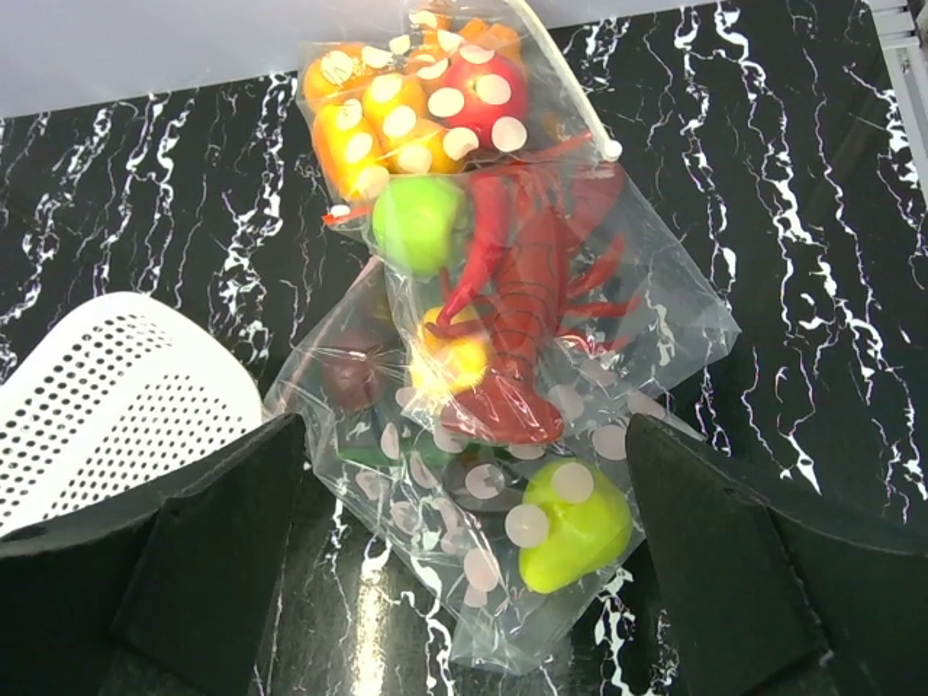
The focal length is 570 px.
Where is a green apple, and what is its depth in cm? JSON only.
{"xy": [416, 209], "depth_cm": 43.3}
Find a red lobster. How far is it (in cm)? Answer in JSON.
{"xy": [503, 409], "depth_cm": 37.8}
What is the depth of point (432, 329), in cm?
41.6
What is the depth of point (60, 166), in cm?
67.2
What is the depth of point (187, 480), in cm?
9.8
